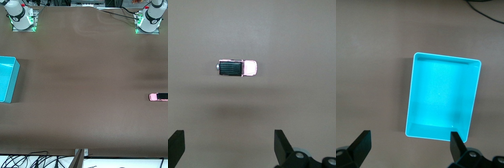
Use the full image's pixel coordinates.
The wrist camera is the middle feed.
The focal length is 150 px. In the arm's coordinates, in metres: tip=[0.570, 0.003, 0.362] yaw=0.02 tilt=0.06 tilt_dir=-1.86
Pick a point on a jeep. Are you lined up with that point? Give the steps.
Jeep: at (237, 67)
Where the gripper would land: (238, 77)
Gap right in the image ≈ -0.001 m
Gap up in the image ≈ 0.039 m
Image right, in the arm's axes = (cos(yaw), sin(yaw)) = (cos(0.02), sin(0.02)) = (1.000, 0.020)
Image up, in the arm's axes = (-sin(yaw), cos(yaw)) = (-0.020, 1.000)
Move = gap right × image right + gap up × image up = -0.001 × (1.000, 0.020) + 0.039 × (-0.020, 1.000) = (-0.002, 0.039) m
New position = tip + move = (0.570, 0.003) + (-0.002, 0.039) = (0.568, 0.042) m
Distance to move = √((-0.002)² + 0.039²) = 0.039 m
Lined up (within 0.02 m)? 0.039 ≥ 0.02, so no
